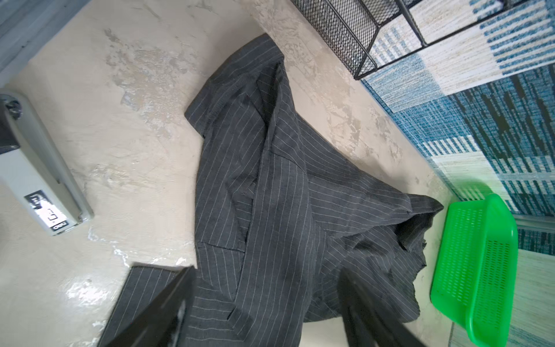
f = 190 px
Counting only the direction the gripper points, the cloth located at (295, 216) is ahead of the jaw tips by 19 centimetres.
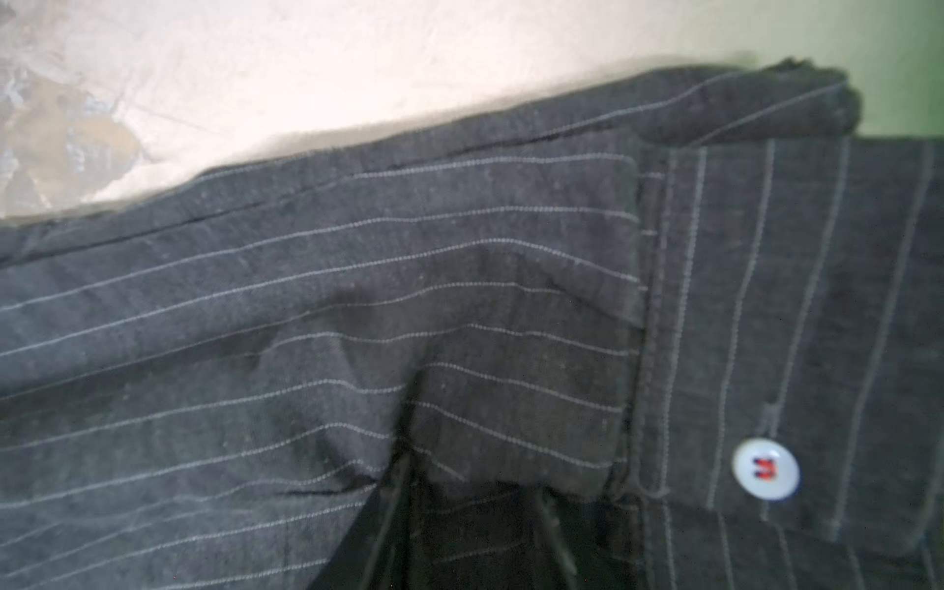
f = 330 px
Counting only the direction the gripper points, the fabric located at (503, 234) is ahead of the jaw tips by 3 centimetres.
